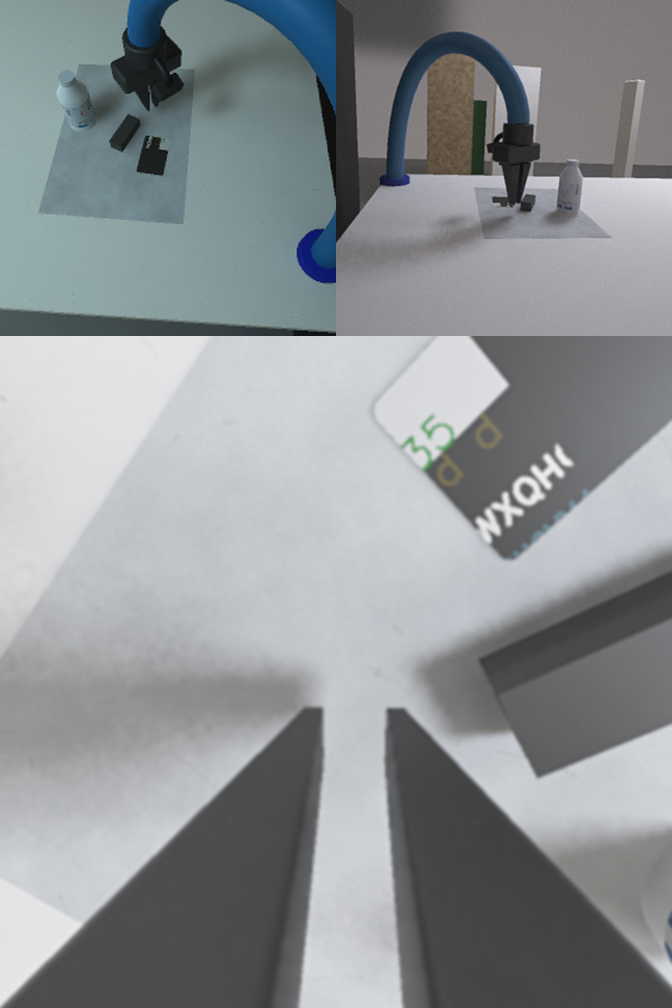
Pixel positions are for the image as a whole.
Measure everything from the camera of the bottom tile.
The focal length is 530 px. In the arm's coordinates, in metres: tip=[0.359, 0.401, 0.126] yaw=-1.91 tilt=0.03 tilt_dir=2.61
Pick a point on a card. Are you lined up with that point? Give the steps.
Card: at (583, 355)
Where the gripper would land: (355, 687)
Error right in the picture ≈ 0.052 m
Error up in the picture ≈ 0.087 m
Picture right, in the arm's axes = (cos(yaw), sin(yaw)) = (cos(-1.91), sin(-1.91)) = (-0.333, -0.943)
Picture up, in the arm's axes = (-sin(yaw), cos(yaw)) = (0.943, -0.333)
Move = error right × picture right + error up × picture up = 0.052 × (-0.333, -0.943) + 0.087 × (0.943, -0.333) = (0.065, -0.078) m
Goal = tip + move = (0.359, 0.401) + (0.065, -0.078) = (0.424, 0.323) m
Length of the move = √(0.065² + (-0.078)²) = 0.102 m
Lined up (within 0.02 m)? 0.102 ≥ 0.02, so no
